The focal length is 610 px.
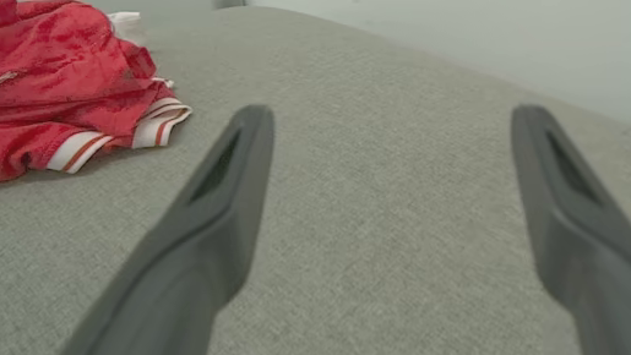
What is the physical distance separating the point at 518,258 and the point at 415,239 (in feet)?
0.18

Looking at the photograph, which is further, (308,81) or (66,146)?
(308,81)

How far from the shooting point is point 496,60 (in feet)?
2.23

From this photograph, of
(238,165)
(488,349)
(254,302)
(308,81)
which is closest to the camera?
(238,165)

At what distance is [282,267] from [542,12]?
445mm

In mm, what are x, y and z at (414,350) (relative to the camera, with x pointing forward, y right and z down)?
(274, 44, 76)

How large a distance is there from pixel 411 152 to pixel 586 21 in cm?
31.3

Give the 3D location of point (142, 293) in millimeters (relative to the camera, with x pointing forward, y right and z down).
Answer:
(75, -20, 13)

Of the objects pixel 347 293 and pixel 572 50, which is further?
pixel 572 50

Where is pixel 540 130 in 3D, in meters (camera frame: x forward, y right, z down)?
(0.093, 0.036, -0.007)

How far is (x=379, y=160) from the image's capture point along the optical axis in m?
0.39

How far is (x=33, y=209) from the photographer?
1.260 feet

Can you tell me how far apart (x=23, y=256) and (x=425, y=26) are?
0.54 m

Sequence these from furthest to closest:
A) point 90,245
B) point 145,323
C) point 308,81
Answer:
point 308,81 > point 90,245 > point 145,323

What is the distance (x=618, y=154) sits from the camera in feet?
1.26

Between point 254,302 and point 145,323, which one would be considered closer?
point 145,323

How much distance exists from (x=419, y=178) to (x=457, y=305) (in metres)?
0.10

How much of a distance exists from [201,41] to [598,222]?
535 millimetres

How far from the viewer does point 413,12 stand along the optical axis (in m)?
0.75

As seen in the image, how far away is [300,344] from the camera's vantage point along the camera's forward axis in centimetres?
28.5

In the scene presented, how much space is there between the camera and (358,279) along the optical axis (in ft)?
1.02

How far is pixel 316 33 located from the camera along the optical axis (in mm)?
580

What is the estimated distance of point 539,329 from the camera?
0.28m
